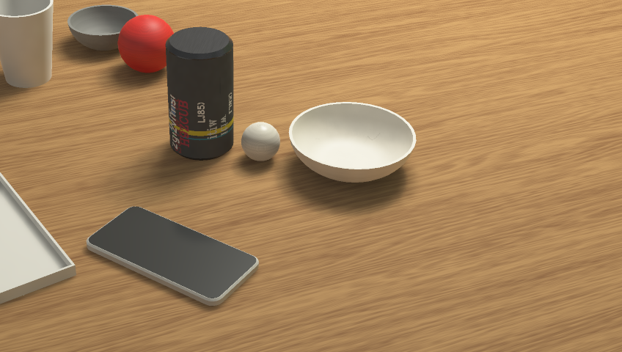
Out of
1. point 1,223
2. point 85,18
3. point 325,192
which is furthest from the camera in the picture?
point 85,18

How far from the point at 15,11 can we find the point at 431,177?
510 mm

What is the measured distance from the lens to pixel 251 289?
865 millimetres

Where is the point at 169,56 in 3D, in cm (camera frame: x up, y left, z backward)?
(11.6, 13.7, -97.3)

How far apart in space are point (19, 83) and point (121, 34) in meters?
0.126

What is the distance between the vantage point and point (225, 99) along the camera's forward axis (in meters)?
0.997

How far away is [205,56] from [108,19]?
0.340m

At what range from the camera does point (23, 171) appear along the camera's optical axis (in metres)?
0.999

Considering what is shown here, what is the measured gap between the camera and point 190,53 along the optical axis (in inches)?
37.75

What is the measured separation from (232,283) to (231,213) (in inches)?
4.44

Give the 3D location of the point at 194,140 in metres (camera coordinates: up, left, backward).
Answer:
(0.036, 0.117, -1.009)

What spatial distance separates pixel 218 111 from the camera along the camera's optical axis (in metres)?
0.998

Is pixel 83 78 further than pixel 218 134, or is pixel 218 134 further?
pixel 83 78

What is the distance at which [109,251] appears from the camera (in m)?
0.886

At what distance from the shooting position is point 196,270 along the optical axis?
0.869 m

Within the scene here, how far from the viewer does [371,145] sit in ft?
3.458

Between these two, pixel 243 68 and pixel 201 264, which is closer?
pixel 201 264
